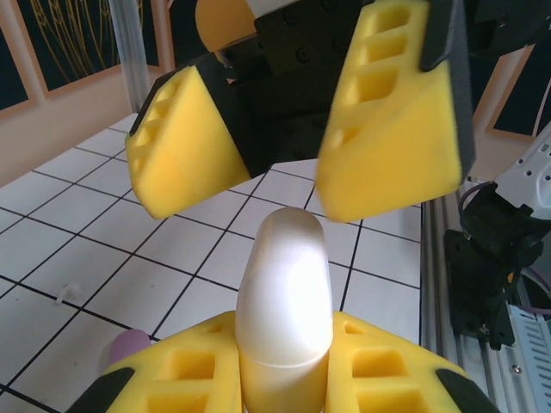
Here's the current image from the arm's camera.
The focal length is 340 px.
Compare point (249, 163) with point (371, 103): which one is closer to the camera?
1) point (249, 163)
2) point (371, 103)
2) point (371, 103)
Measure point (481, 370) to point (249, 163), straight line.
1) 395 millimetres
2) 274 millimetres
3) 131 millimetres
4) 189 millimetres
1) 395 millimetres
Is point (290, 224) more than 200 millimetres from where the picture was taken?
1) No
2) Yes
1) No
